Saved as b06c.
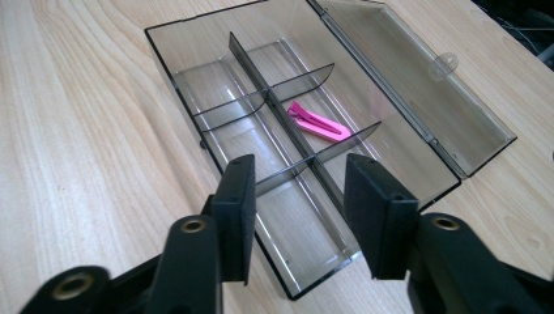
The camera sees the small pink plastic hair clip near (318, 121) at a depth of 21.7 cm.
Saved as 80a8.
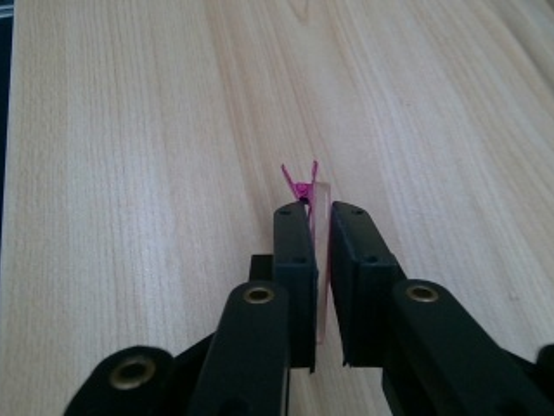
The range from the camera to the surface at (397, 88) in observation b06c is 25.5 cm.
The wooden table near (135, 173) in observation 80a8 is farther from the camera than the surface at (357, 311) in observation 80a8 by 6.2 cm.
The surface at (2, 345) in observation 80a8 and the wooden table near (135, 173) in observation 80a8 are 6.7 cm apart.
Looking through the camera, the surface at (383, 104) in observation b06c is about 20.1 cm away.
